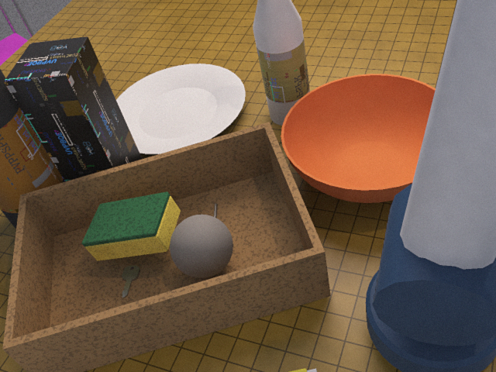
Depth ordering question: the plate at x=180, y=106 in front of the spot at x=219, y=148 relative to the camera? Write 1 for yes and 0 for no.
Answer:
0
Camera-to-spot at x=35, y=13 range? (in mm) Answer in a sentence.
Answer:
The spot at x=35, y=13 lies at roughly 3298 millimetres from the camera.
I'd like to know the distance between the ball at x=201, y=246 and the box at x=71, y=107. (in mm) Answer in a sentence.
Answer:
As the crow flies, the ball at x=201, y=246 to the box at x=71, y=107 is 207 millimetres.
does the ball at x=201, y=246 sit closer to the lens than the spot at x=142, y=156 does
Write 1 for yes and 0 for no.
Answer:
1
